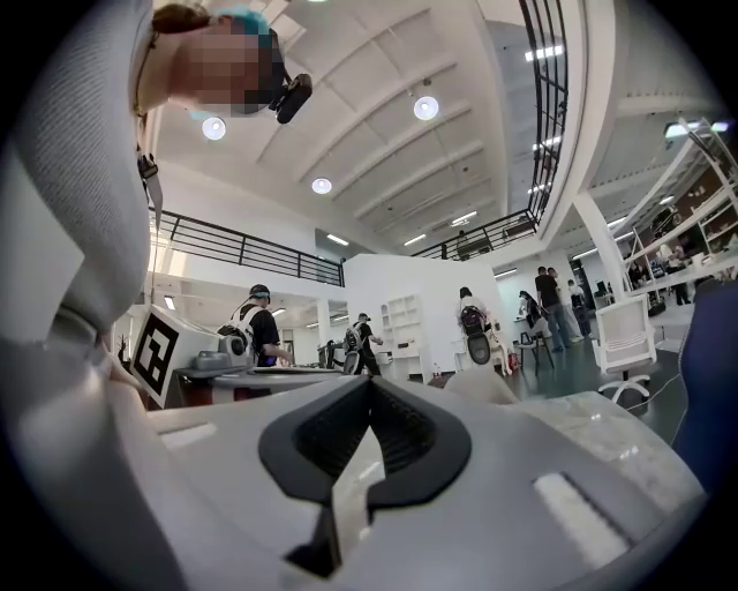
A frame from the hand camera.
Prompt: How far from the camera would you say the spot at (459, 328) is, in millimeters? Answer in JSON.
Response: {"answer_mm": 3159}

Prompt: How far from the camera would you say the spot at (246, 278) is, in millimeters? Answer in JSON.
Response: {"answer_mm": 3072}

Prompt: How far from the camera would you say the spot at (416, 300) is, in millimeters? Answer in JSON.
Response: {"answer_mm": 3696}

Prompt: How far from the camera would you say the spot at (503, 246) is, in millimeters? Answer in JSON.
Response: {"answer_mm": 4280}

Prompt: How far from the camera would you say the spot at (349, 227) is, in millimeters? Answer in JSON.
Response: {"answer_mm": 6625}

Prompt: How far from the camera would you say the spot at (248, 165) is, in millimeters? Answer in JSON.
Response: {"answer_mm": 3578}

